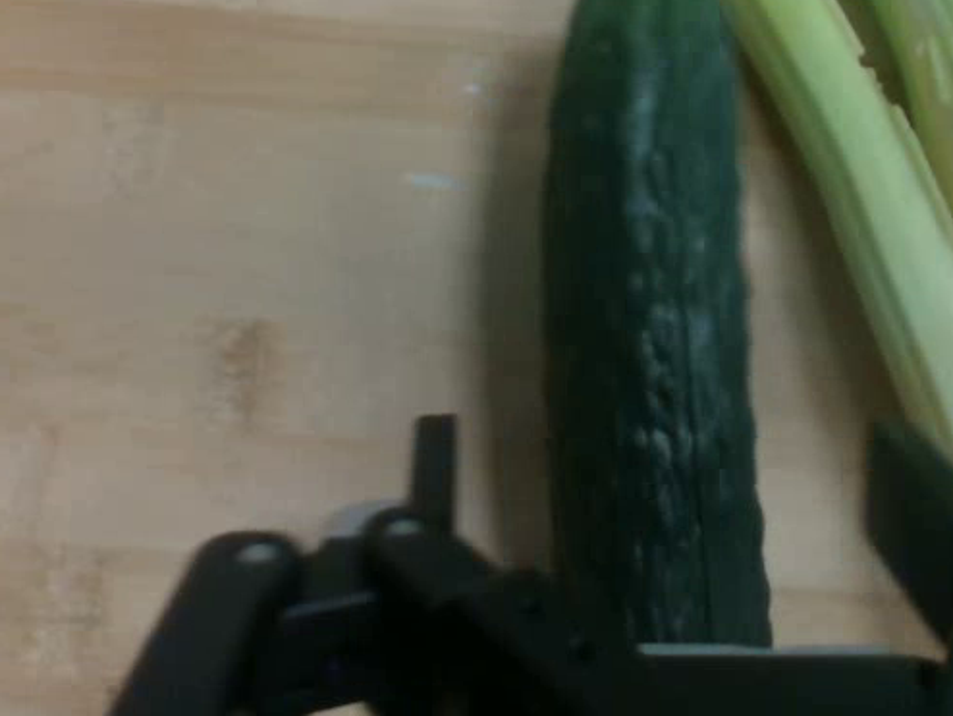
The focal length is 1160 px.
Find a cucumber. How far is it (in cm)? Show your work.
Pixel: (658, 522)
Endpoints: (544, 300), (744, 287)
Size in pixels = sqrt((744 - 544)**2 + (300 - 287)**2) = 200 px
Real size ~ 3.5 cm
Distance = focal length * real size / size in pixels = 1160 * 3.5 / 200 = 20.3 cm
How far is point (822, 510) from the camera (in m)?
0.233
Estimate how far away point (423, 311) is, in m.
0.241
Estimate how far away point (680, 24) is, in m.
0.216
